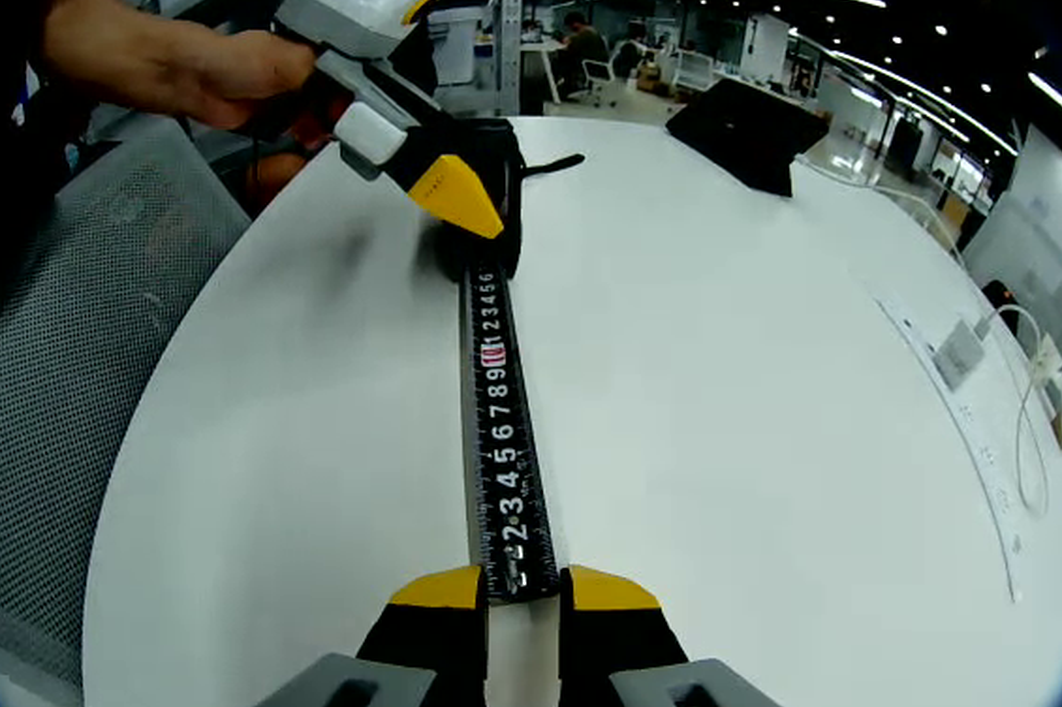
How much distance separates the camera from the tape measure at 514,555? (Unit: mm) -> About 113 mm.
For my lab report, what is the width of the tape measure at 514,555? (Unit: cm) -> About 2.5 cm.
